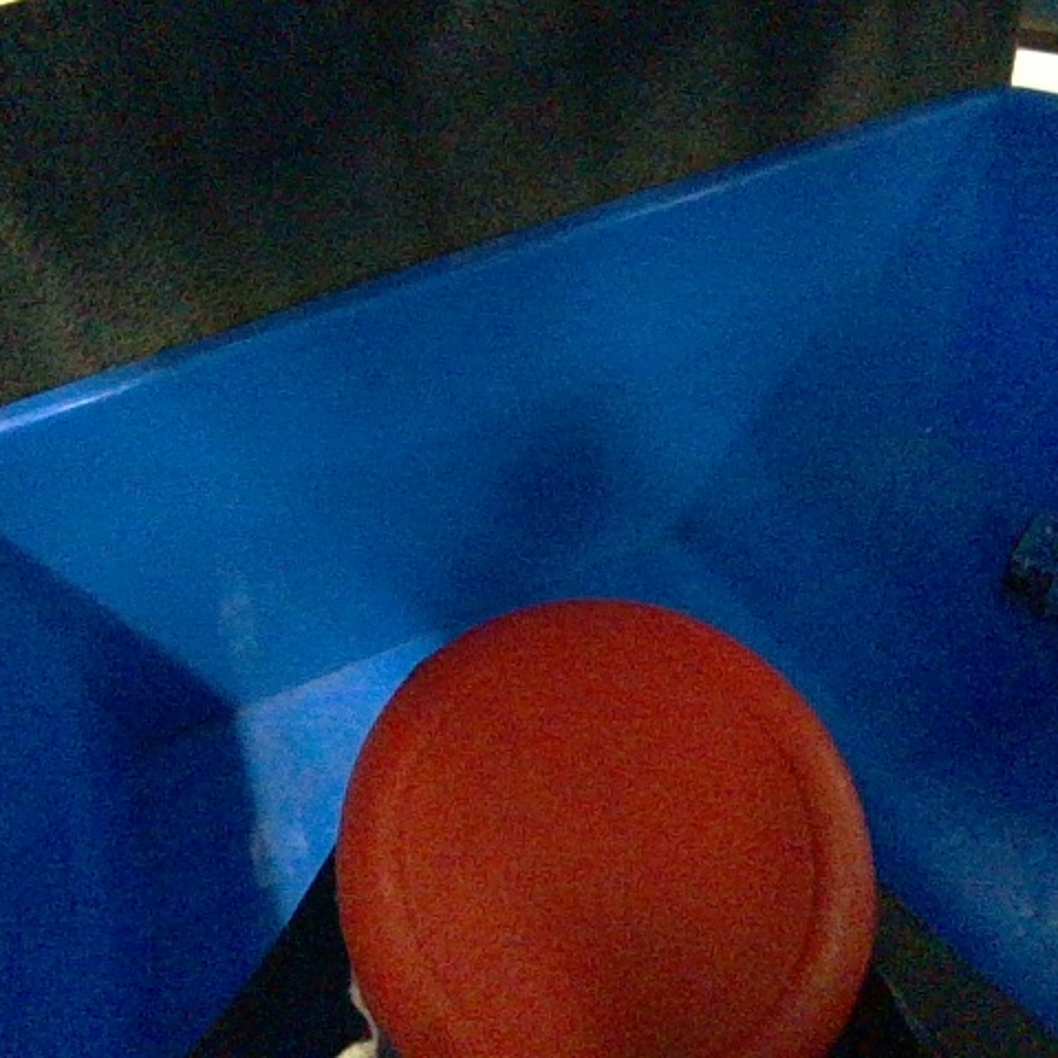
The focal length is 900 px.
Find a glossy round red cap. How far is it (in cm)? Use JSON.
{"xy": [605, 854], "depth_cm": 6.4}
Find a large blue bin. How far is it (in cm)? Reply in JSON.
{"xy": [776, 397], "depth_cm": 39.7}
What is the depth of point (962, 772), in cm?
32.0
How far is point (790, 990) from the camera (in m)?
0.061
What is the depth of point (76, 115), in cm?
25.9
